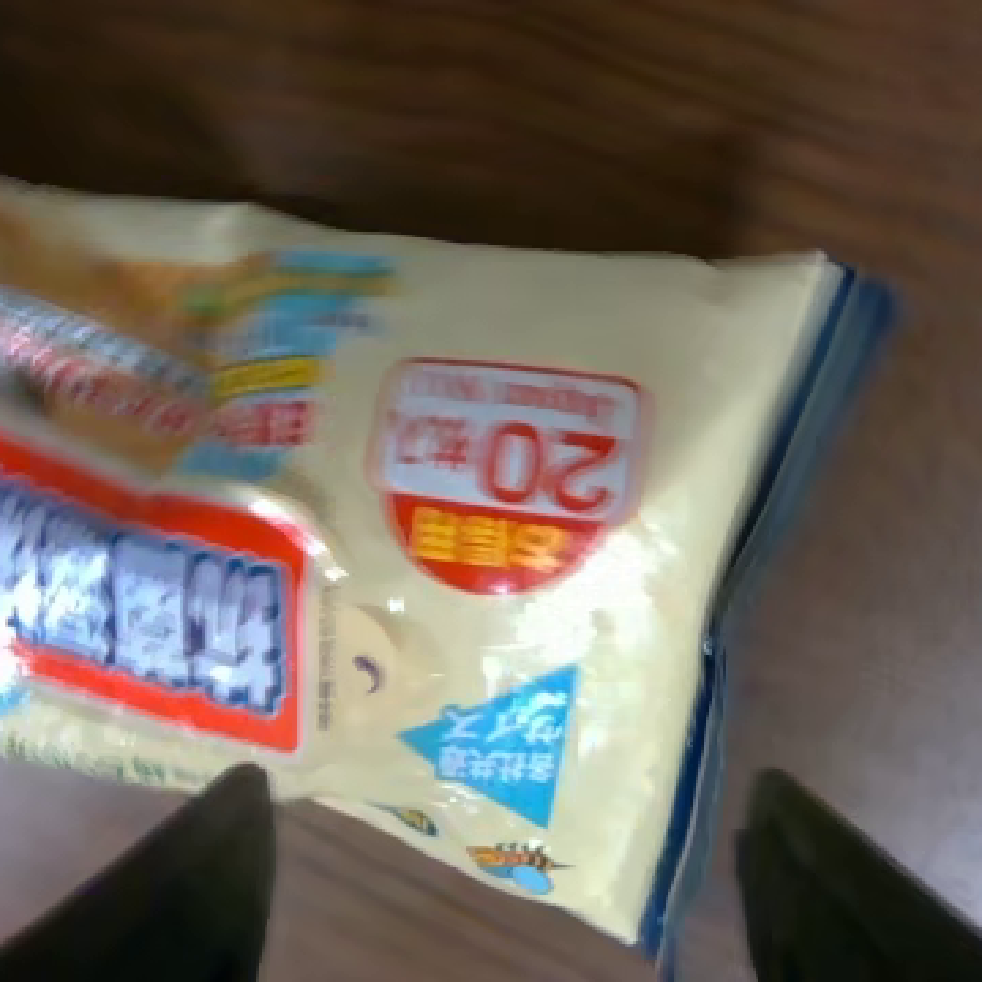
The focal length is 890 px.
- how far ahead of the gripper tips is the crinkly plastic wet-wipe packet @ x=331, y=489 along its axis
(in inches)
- 1.7 inches.
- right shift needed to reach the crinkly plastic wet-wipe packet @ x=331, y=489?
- No.
